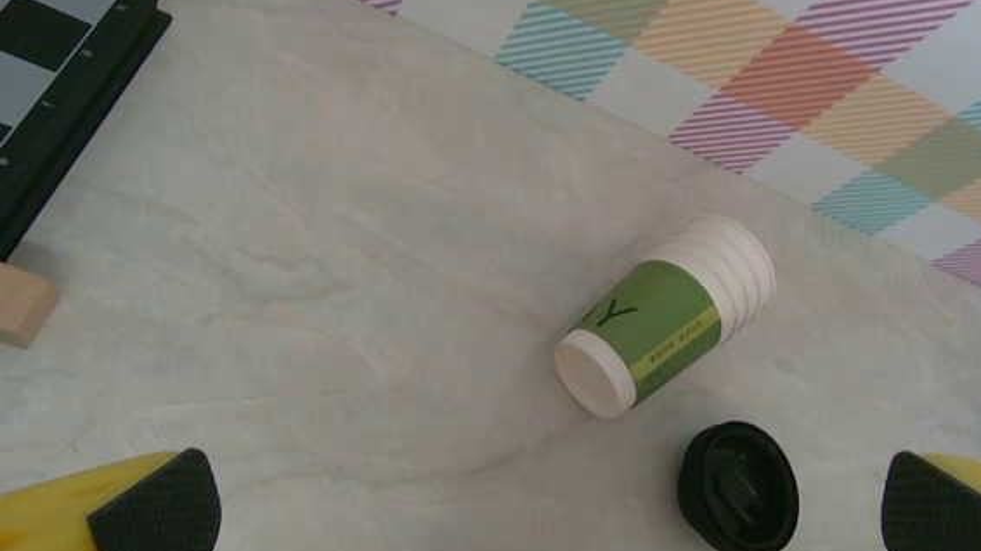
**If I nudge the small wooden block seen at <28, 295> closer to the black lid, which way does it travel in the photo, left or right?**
right

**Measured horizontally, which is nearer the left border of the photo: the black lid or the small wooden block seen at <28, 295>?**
the small wooden block

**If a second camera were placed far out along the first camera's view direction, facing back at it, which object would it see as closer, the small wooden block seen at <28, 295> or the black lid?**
the black lid

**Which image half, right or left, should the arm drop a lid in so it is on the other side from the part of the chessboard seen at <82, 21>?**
right

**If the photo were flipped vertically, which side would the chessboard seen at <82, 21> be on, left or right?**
left

